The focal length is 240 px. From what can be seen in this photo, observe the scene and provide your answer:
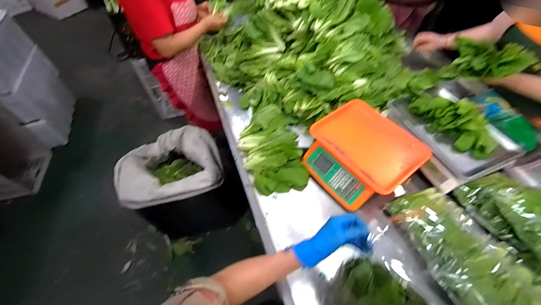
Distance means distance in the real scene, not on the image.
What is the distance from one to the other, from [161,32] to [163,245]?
1226 mm

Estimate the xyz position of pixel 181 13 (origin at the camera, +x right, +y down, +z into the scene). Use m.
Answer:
(-0.404, -0.628, 1.080)

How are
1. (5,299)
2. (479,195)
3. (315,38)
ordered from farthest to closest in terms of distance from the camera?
(5,299), (315,38), (479,195)

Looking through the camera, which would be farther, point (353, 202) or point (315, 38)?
point (315, 38)

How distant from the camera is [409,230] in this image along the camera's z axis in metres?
0.653

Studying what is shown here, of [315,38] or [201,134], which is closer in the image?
[315,38]

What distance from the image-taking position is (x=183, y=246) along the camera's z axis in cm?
152.6

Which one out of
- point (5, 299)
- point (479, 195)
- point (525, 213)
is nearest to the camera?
point (525, 213)

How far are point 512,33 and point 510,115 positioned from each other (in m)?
0.320

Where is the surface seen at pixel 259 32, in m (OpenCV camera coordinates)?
(-0.049, -0.538, 1.068)

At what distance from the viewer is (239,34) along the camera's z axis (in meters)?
1.193

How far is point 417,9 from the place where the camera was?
1406 millimetres

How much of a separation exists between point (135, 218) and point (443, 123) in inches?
68.42

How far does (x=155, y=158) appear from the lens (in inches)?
52.01

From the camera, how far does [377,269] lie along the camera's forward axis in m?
0.444

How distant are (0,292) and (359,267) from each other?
218.0cm

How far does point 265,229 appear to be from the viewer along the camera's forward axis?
0.690 meters

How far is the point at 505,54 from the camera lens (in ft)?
2.497

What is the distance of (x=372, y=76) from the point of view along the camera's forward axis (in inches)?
37.72

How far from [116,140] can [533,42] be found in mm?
2583

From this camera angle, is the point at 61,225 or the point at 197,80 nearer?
the point at 197,80

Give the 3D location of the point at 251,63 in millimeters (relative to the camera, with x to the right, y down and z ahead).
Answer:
(-82, -389, 1044)

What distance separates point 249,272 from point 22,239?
2135 millimetres
